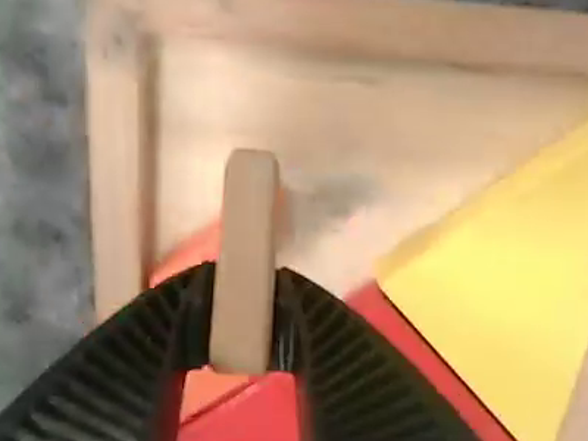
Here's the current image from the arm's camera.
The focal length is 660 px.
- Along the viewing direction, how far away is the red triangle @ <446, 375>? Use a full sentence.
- The depth of the red triangle @ <446, 375> is 15.6 cm.
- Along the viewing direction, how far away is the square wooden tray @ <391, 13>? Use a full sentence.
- The depth of the square wooden tray @ <391, 13> is 12.1 cm.
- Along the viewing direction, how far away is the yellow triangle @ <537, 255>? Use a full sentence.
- The depth of the yellow triangle @ <537, 255> is 14.2 cm.
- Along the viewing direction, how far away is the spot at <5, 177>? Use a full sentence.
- The depth of the spot at <5, 177> is 14.5 cm.
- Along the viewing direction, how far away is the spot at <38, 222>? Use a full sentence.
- The depth of the spot at <38, 222> is 15.0 cm.
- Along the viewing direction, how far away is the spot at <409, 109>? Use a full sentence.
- The depth of the spot at <409, 109> is 13.5 cm.
